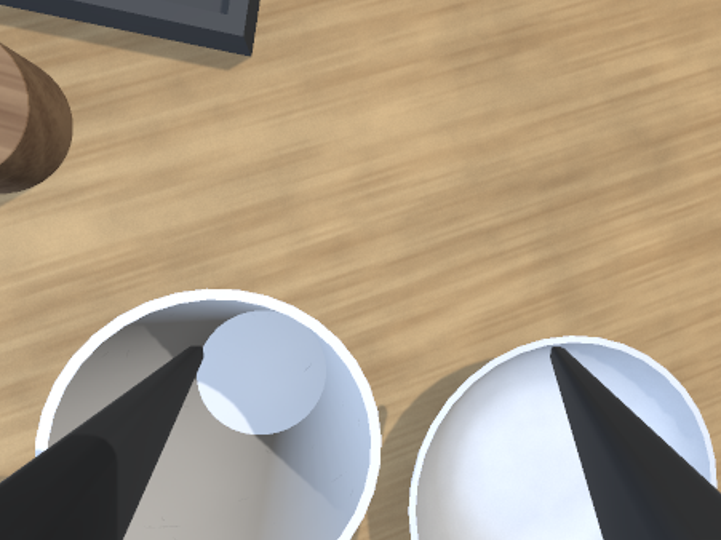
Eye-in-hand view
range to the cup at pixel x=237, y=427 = 25 cm.
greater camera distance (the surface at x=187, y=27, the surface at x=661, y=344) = The surface at x=661, y=344.
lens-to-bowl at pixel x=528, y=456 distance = 26 cm.
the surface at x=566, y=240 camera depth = 26 cm.
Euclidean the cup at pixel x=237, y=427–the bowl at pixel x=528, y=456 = 14 cm.
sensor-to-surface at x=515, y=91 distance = 26 cm.
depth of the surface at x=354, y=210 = 25 cm.
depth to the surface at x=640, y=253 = 26 cm.
